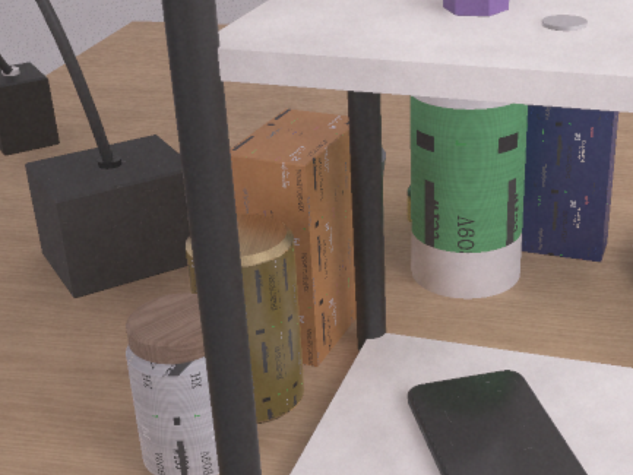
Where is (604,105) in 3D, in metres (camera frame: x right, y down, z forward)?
(0.106, -0.048, 0.362)

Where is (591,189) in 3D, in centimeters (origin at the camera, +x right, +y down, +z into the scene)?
(21.9, -3.8, 78.6)

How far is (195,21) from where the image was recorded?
39.5cm

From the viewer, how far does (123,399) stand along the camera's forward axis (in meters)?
0.681

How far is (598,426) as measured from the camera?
0.603 meters

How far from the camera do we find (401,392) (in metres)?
0.646

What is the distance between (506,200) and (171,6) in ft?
1.330

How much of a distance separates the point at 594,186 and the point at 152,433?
40.2 cm

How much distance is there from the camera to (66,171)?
2.673 feet

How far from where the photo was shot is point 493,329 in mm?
731

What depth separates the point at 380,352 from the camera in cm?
68.8

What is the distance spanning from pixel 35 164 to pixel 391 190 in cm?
32.5

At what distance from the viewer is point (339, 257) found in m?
0.707

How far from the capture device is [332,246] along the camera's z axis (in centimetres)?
69.1

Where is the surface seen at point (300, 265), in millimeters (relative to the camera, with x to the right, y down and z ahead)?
(-10, 18, 667)
